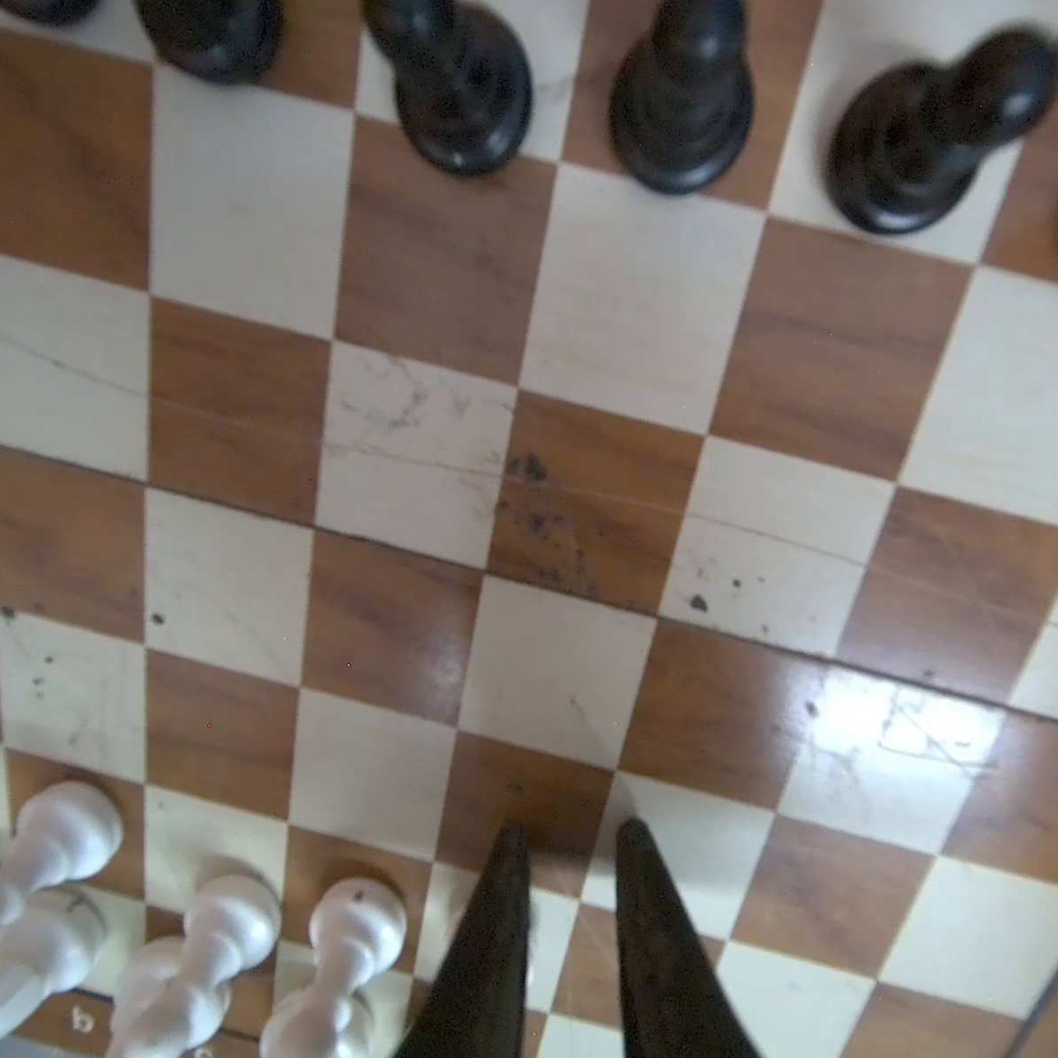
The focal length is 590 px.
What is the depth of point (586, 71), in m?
0.068
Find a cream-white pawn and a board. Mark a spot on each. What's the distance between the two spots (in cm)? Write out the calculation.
Cream-white pawn: pixel (174, 986), depth ≈ 9.1 cm
Board: pixel (379, 504), depth ≈ 8.4 cm
Offset across the image ≈ 7.7 cm
Depth offset = 9.1 − 8.4 = 0.7 cm
Straight-line distance = √(offset across the image² + depth offset²) = √(7.7² + 0.7²) = 7.7 cm
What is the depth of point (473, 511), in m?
0.084
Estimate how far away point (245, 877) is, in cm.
10.4
